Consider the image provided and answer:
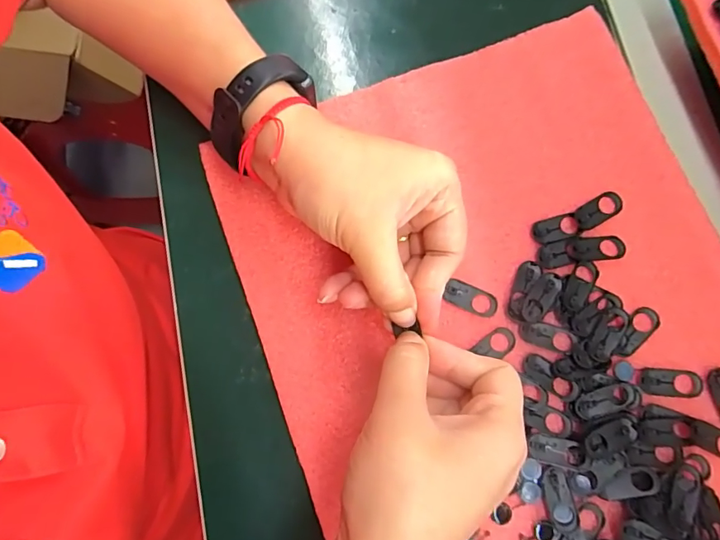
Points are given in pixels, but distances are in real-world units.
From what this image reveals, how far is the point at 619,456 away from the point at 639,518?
1.15 inches

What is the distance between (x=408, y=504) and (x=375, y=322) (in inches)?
4.25

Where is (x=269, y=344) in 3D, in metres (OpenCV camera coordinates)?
(-0.050, 0.041, 0.257)

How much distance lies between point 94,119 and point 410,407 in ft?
2.16

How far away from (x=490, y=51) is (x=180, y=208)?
21.5 centimetres

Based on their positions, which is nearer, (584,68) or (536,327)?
(536,327)

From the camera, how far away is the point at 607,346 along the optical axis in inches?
10.32

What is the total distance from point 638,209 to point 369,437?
0.21 meters

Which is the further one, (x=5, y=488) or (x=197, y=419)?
(x=197, y=419)

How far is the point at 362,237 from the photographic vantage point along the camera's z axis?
0.21 meters

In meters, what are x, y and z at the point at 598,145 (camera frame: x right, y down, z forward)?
(0.141, -0.074, 0.294)

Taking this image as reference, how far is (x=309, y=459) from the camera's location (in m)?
0.25

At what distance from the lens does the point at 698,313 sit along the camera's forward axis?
274 mm

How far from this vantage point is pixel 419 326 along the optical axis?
0.779 feet

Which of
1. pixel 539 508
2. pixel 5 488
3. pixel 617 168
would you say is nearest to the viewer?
pixel 5 488

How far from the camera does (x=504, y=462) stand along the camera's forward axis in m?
0.19

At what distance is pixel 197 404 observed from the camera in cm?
26.0

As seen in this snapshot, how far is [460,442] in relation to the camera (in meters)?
0.19

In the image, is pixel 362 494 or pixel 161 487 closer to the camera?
pixel 362 494

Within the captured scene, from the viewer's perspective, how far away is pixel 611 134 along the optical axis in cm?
29.6

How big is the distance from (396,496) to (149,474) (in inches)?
7.37

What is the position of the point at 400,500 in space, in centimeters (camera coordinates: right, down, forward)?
(1.4, 8.5, 17.4)

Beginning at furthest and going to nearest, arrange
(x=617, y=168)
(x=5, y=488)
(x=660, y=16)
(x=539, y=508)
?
1. (x=660, y=16)
2. (x=617, y=168)
3. (x=539, y=508)
4. (x=5, y=488)
